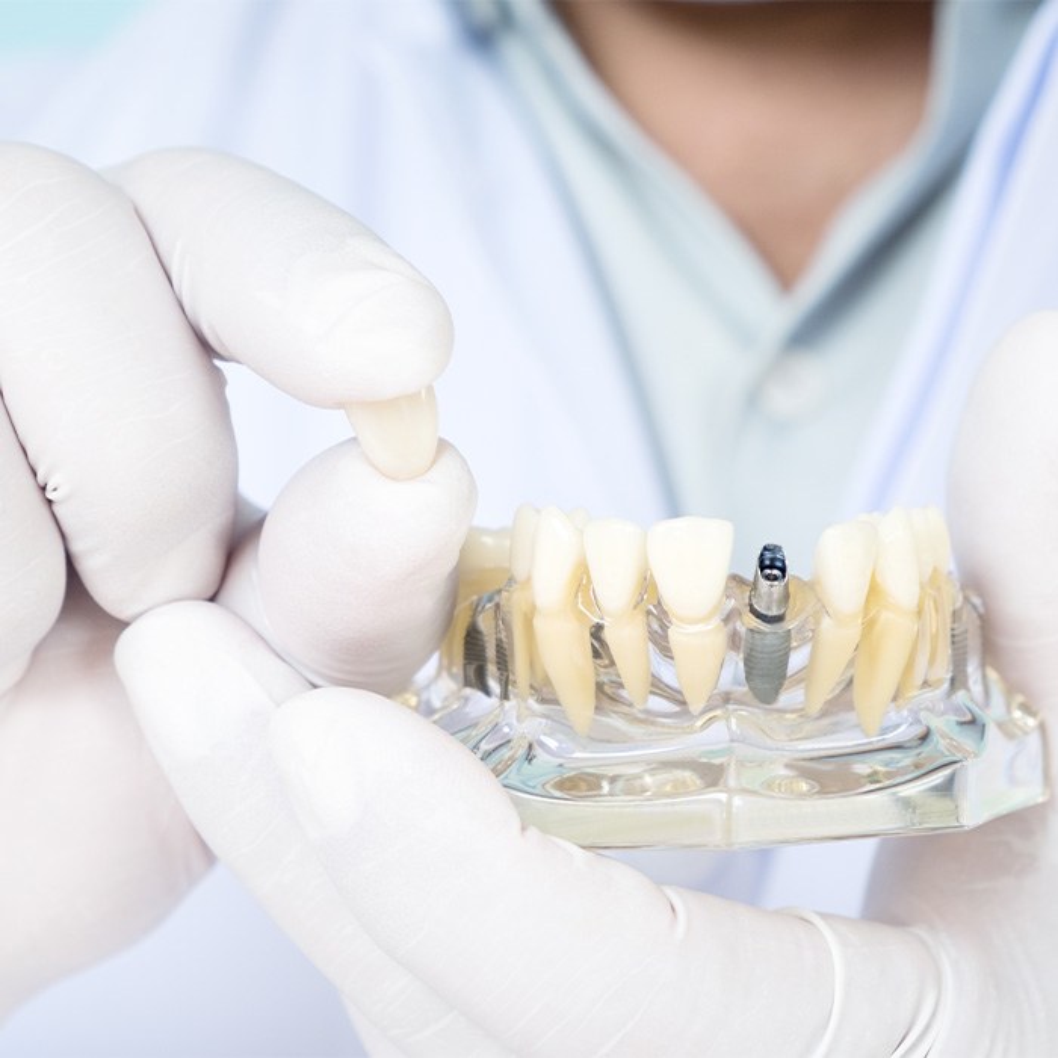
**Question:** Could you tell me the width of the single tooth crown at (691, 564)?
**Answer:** 0.009 m

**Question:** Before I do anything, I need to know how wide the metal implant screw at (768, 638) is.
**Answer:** 0.005 m

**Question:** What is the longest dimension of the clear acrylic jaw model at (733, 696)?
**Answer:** 0.070 m

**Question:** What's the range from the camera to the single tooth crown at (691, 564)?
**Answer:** 0.235 m

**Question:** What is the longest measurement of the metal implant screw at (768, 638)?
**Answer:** 0.018 m

